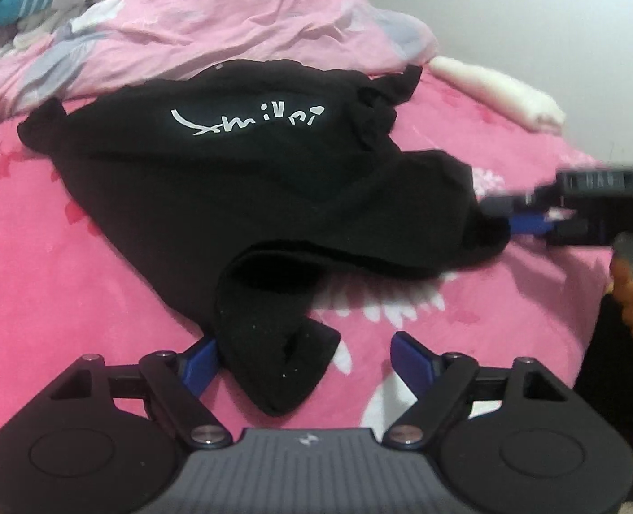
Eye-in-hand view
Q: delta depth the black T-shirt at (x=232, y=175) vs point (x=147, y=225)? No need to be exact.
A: 0.05 meters
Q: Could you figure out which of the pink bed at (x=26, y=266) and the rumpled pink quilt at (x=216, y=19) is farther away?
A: The rumpled pink quilt
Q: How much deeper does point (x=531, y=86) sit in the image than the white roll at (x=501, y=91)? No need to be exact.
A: 0.59 meters
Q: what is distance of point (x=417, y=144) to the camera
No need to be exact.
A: 0.36 meters
